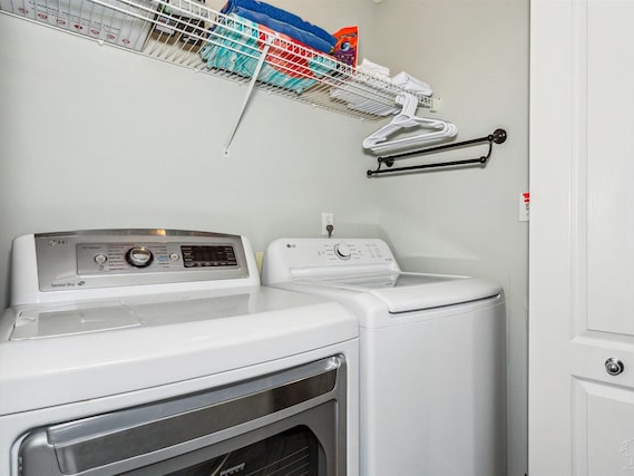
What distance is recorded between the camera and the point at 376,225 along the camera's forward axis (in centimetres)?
209

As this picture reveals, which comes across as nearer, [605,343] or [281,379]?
[281,379]

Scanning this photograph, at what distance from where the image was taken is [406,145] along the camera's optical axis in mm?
1805

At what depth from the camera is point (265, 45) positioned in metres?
1.25

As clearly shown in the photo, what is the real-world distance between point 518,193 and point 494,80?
1.63 ft

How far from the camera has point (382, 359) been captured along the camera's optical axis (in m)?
0.99

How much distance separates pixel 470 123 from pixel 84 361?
1.64 m

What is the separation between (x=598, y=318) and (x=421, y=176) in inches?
40.6

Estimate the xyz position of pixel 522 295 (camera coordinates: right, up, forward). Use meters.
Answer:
(0.82, -0.23, 1.45)

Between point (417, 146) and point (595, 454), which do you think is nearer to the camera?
point (595, 454)

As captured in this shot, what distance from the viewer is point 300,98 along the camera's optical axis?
1.77m

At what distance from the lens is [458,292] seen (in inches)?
46.5

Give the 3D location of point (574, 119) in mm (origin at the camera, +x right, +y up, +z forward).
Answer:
(724, 332, 1023)

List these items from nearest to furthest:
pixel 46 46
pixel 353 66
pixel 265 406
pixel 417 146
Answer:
pixel 265 406, pixel 46 46, pixel 353 66, pixel 417 146

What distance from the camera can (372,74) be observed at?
1.58m

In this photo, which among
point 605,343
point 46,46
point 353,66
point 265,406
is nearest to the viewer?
point 265,406

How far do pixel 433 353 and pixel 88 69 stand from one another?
1.44 m

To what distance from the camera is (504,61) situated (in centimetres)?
152

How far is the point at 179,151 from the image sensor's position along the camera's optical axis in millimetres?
1430

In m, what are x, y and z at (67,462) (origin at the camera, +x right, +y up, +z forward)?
(-0.39, -0.35, 0.59)

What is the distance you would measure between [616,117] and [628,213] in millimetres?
254

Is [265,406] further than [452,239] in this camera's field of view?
No

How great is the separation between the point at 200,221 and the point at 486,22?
1.47 m
